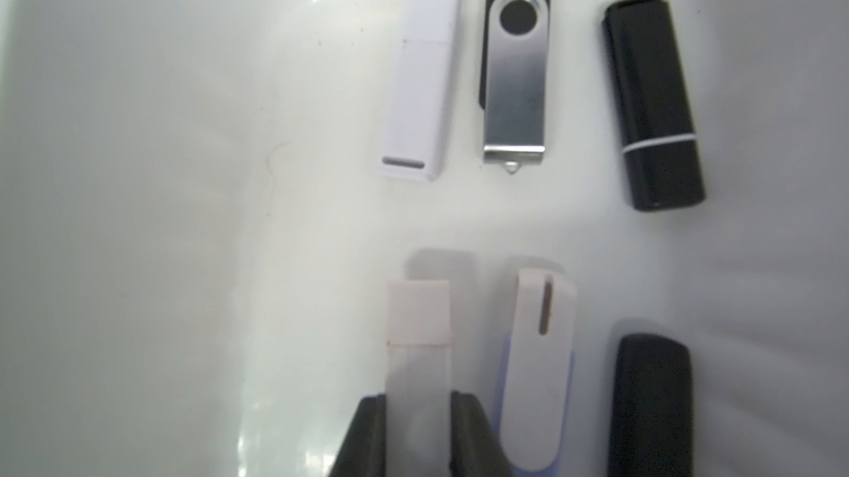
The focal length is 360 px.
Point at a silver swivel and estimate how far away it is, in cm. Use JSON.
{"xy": [514, 71], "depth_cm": 10.7}
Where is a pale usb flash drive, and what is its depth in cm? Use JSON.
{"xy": [421, 336], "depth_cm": 9.0}
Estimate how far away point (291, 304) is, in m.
0.12
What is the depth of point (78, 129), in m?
0.08
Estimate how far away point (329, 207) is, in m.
0.12
